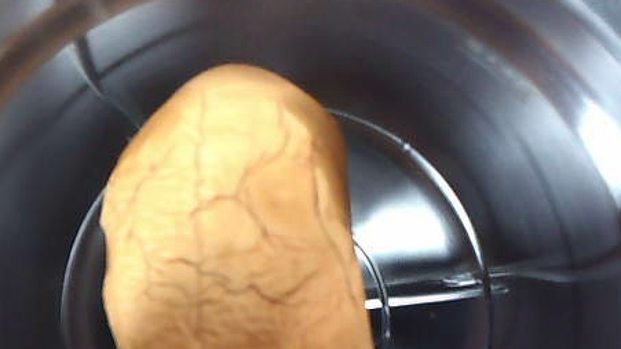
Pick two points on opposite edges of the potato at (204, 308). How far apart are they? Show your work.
Actual size ~ 4.5 cm
Edges: (109, 323), (362, 285)
Apparent size = sqrt((362 - 109)**2 + (323 - 285)**2) = 256 px
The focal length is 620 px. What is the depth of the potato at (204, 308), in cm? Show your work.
Distance from the camera = focal length * actual size / apparent size = 620 * 4.5 / 256 = 10.9 cm
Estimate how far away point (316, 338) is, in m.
0.104
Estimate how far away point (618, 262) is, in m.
0.119
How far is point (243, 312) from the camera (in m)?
0.104
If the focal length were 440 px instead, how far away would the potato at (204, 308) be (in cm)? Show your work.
Distance from the camera = focal length * actual size / apparent size = 440 * 4.5 / 256 = 7.7 cm
